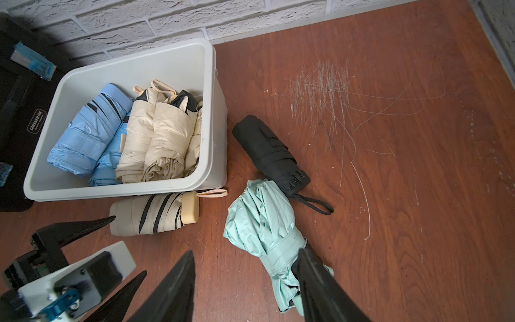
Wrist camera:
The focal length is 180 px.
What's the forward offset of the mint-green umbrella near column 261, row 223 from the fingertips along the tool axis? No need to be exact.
13 cm
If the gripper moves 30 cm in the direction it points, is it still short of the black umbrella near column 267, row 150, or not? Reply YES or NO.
NO
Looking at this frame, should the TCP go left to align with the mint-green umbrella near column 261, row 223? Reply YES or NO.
NO
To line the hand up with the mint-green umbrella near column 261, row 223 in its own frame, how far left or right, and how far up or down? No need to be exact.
right: 2 cm, down: 10 cm
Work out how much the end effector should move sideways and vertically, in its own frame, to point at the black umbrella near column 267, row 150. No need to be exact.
right: 3 cm, down: 4 cm
